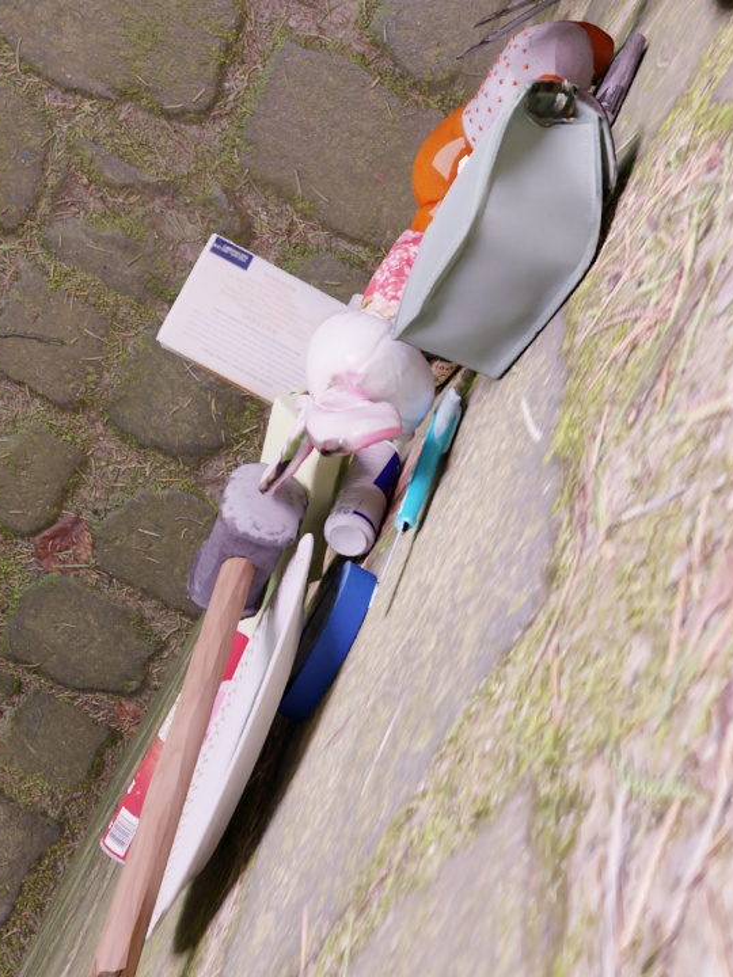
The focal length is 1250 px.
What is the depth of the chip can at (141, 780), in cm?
102.5
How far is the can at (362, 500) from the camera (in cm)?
80.5
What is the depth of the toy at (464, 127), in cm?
88.7
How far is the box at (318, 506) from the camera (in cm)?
86.0
